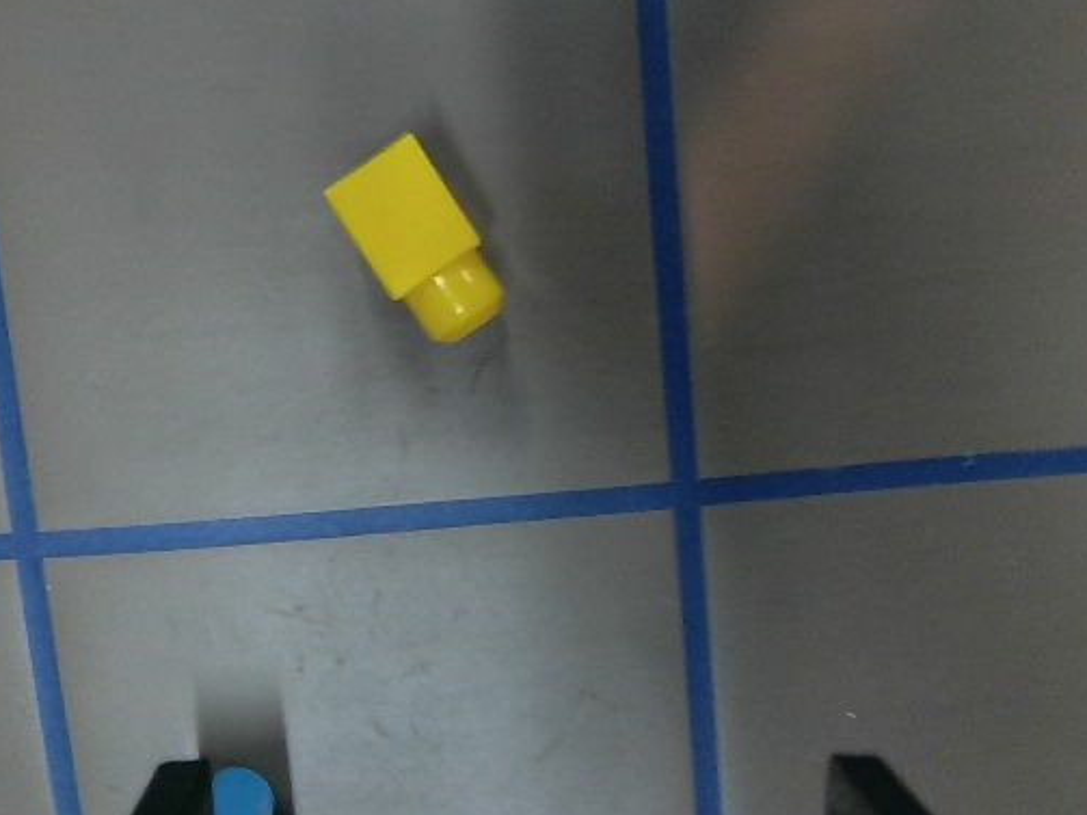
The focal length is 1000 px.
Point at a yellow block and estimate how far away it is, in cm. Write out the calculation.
Location: (394, 206)
Opposite edges: (367, 162), (475, 329)
Apparent span = sqrt((475 - 367)**2 + (329 - 162)**2) = 199 px
Actual span ~ 5.7 cm
Depth = focal length * actual span / apparent span = 1000 * 5.7 / 199 = 28.6 cm
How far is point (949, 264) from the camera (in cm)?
34.6
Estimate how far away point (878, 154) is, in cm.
34.1
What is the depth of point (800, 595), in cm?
36.4
